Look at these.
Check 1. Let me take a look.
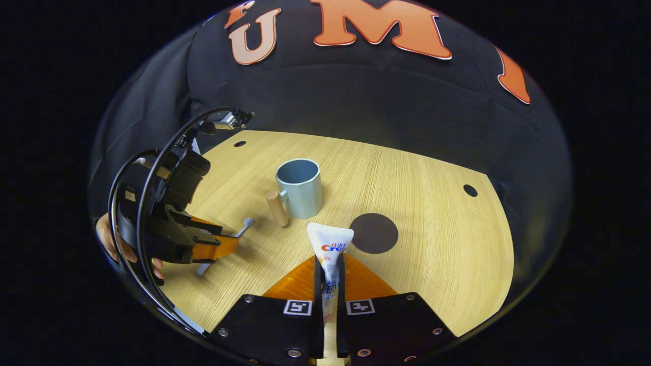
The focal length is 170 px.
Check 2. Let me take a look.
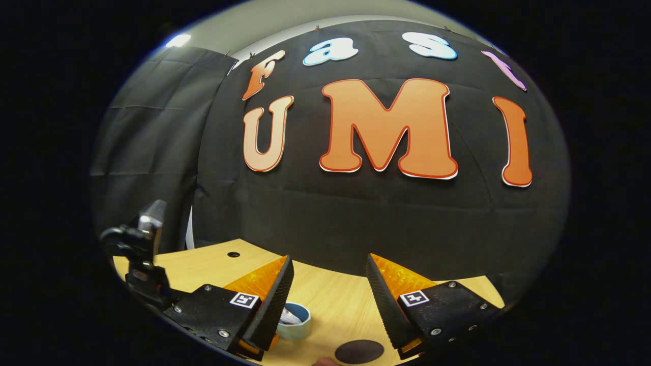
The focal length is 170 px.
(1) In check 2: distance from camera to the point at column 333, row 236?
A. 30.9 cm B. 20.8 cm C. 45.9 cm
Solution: C
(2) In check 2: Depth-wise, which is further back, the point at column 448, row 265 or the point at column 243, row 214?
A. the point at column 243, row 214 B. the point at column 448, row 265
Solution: A
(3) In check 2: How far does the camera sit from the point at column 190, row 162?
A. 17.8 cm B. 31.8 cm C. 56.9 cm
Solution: C
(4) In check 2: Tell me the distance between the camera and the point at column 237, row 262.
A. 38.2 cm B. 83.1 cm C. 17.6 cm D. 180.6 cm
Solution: A
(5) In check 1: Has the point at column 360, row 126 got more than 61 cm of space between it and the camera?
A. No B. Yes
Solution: A
